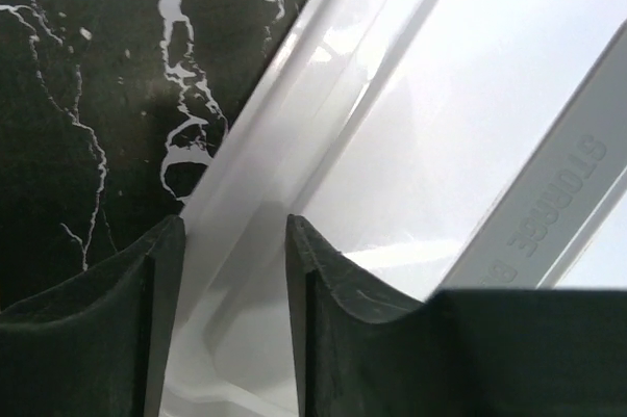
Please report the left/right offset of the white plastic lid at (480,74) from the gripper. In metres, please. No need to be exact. Maybe 0.08 m right.
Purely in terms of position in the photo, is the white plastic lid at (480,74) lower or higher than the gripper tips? In the photo, the white plastic lid at (480,74) appears higher than the gripper tips.
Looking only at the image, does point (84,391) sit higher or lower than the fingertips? Point (84,391) is lower in the image.
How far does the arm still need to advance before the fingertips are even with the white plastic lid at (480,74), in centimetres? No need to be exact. Roughly 4 cm.
